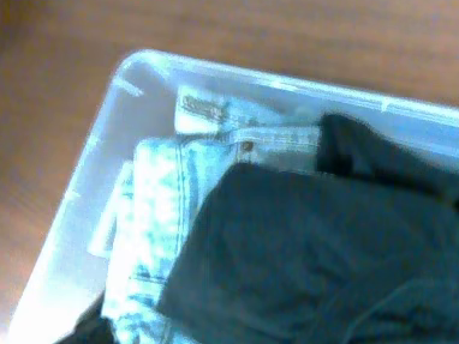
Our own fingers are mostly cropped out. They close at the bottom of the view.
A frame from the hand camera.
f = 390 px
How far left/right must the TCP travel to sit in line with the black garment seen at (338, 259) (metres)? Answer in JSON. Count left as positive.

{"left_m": -0.04}

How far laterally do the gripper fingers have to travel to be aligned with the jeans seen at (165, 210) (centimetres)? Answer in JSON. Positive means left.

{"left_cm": 8}

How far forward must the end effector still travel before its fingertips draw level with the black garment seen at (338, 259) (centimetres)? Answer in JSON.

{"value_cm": 12}

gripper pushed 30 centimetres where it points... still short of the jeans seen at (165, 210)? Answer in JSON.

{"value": false}

